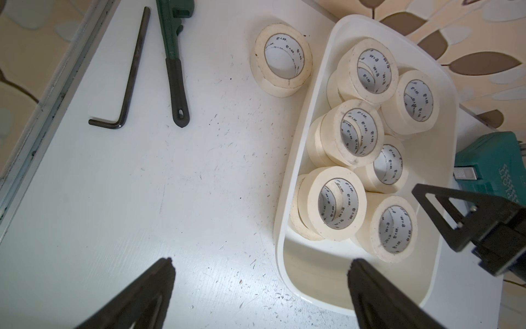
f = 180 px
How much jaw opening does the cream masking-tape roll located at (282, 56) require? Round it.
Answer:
4 inches
